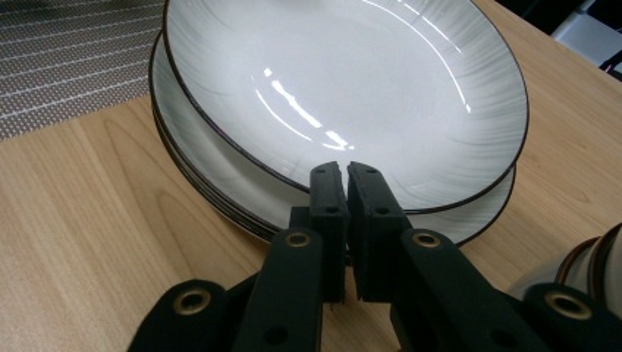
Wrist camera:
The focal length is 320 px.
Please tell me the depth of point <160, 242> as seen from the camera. 130 mm.
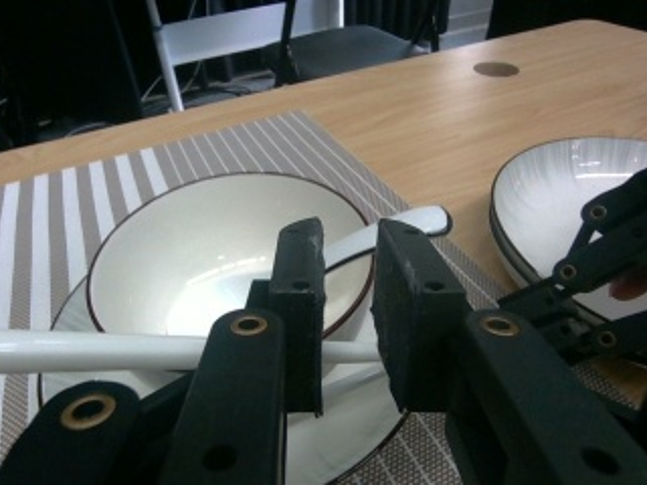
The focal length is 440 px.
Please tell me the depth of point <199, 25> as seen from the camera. 1643 mm.
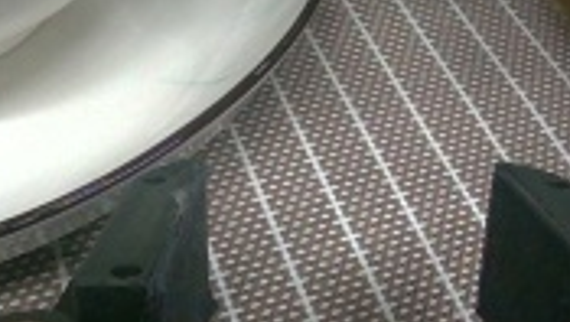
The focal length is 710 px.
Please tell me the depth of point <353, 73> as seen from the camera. 157 mm.
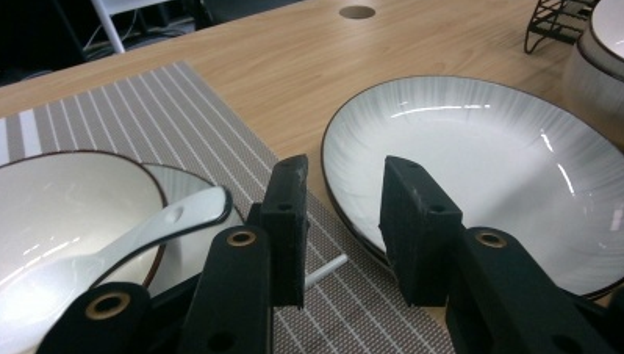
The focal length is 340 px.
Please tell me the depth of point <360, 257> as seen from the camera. 201 mm.
